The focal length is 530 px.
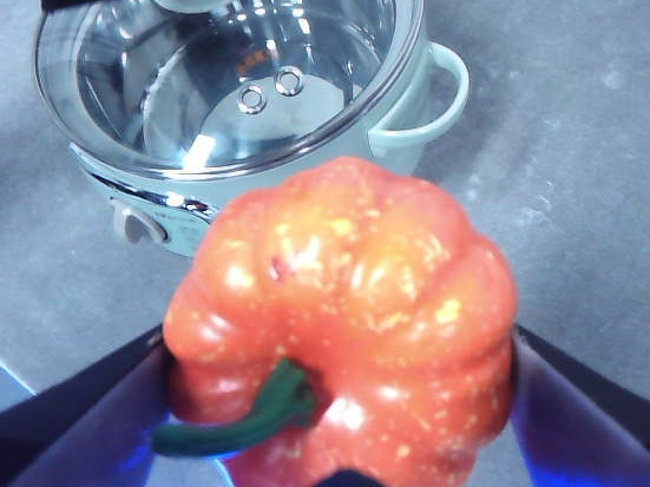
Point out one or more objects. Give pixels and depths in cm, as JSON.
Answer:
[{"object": "orange pumpkin", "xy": [354, 291], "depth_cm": 9.8}, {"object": "pot", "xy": [425, 80], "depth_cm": 31.6}]

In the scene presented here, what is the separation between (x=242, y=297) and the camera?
103 millimetres

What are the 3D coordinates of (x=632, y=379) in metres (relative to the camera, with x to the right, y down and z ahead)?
(0.191, 0.084, 0.329)

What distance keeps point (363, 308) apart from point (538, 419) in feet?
0.165

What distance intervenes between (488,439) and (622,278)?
298 millimetres

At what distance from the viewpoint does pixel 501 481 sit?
0.319 metres

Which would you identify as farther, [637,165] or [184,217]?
[637,165]

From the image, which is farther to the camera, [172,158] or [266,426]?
[172,158]

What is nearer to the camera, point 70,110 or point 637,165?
point 70,110

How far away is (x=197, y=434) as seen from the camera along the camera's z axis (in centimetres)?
9.0

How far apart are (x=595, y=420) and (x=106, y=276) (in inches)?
15.38

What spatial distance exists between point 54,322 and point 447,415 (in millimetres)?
384

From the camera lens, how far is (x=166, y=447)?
9.0cm

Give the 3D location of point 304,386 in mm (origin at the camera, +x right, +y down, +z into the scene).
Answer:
(-4, 27, 103)

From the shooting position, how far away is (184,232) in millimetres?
326

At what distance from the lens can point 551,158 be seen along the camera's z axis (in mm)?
401

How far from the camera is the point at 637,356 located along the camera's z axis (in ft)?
1.095

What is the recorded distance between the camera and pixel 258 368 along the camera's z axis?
0.110m
